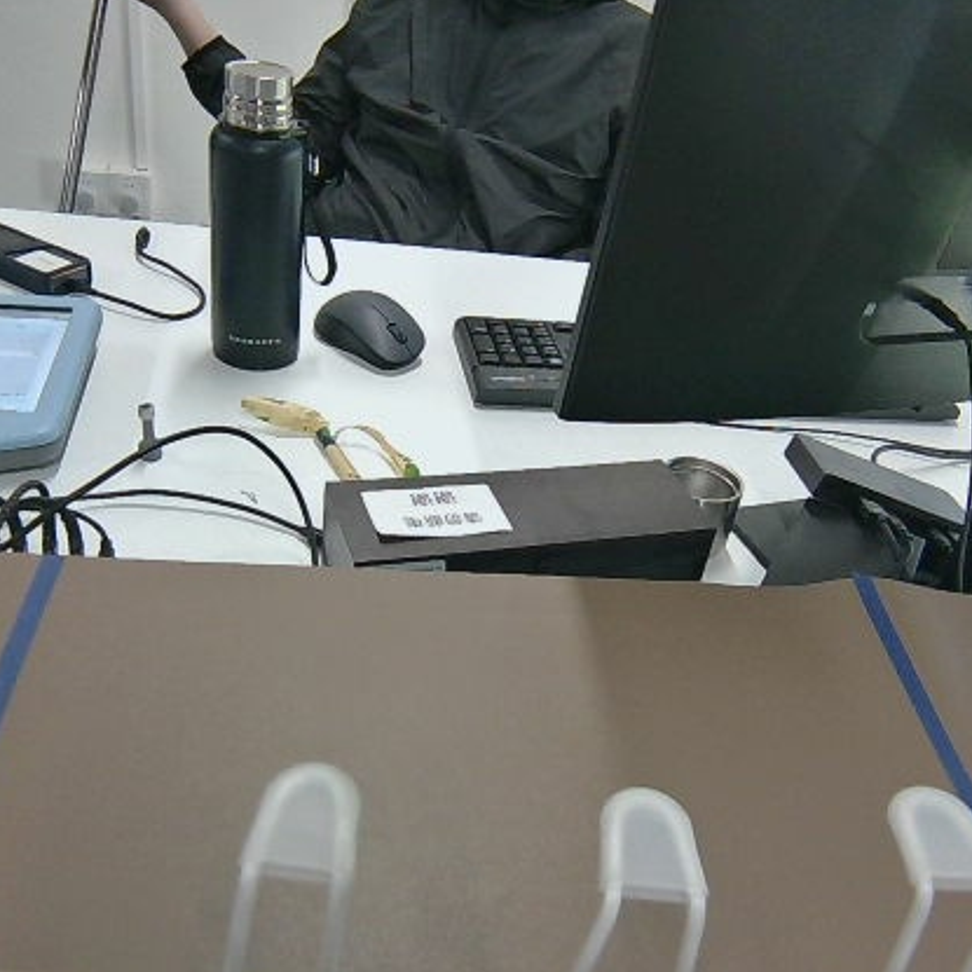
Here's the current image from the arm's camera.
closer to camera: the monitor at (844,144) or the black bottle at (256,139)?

the monitor

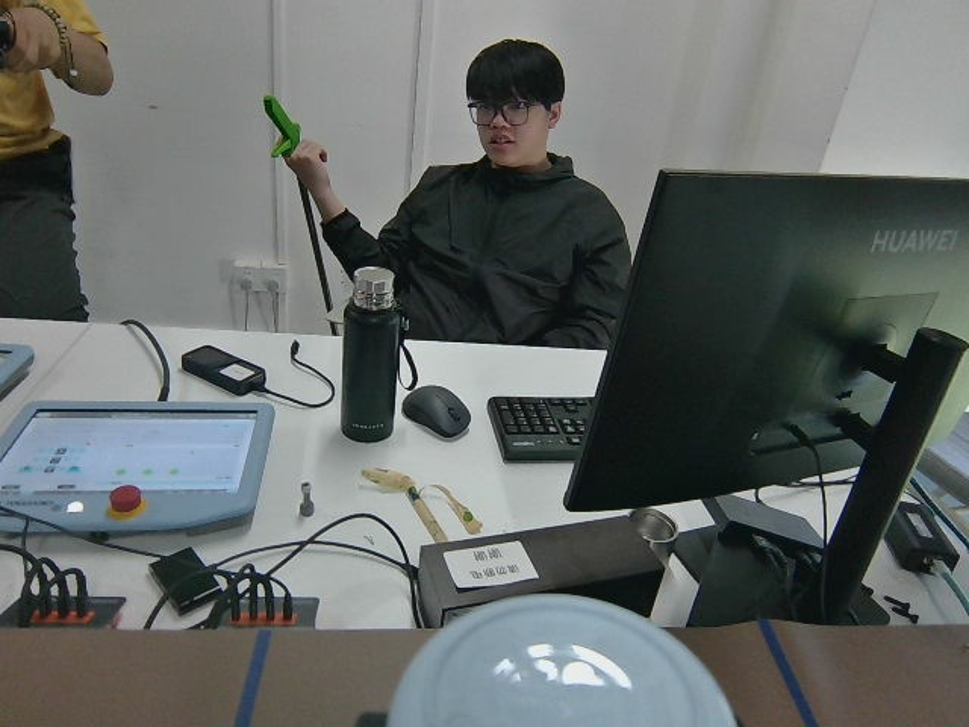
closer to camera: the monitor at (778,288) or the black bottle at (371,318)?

the monitor

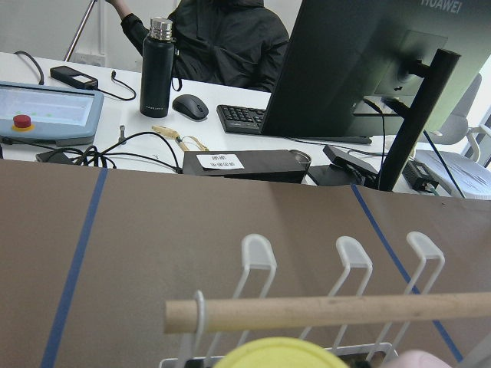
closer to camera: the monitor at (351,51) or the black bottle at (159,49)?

the monitor

